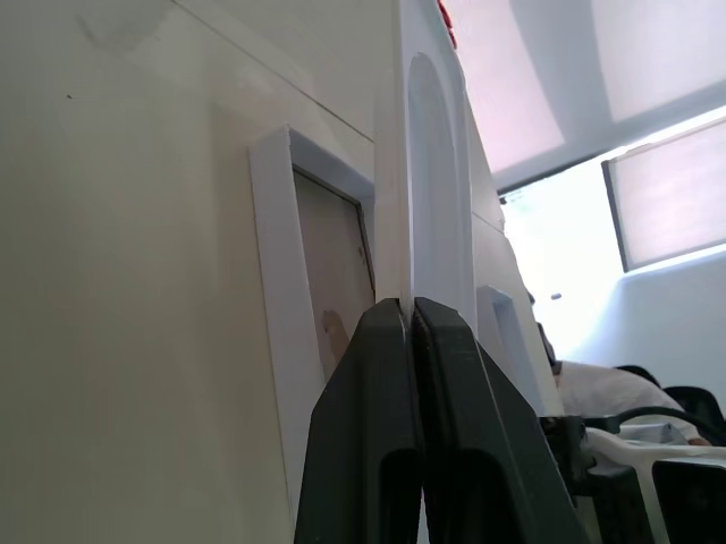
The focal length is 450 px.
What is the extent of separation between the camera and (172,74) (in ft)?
0.612

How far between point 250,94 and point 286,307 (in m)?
0.120

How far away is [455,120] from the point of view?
0.193 meters

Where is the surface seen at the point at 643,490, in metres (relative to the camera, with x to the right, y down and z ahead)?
(0.118, 0.091, 0.186)

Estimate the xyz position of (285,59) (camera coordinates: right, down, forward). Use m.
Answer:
(-0.049, -0.134, 0.278)

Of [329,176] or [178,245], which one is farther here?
[329,176]

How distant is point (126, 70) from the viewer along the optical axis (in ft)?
0.544

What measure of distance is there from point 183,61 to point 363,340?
0.584 ft

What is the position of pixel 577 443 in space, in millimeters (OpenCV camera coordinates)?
(103, 82, 214)

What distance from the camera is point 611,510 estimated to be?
19.1 centimetres

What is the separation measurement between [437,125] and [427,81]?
0.019m

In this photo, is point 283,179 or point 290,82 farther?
point 290,82

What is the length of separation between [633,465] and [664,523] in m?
0.023

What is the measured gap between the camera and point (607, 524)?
19.1 cm

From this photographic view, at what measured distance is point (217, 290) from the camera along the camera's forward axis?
6.62 inches

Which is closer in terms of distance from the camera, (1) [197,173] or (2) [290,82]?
(1) [197,173]

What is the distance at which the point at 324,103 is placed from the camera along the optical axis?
12.05 inches

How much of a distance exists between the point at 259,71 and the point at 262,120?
35 mm

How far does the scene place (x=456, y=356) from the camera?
70 mm

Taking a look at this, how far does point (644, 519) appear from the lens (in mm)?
184

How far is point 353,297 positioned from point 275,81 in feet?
0.438
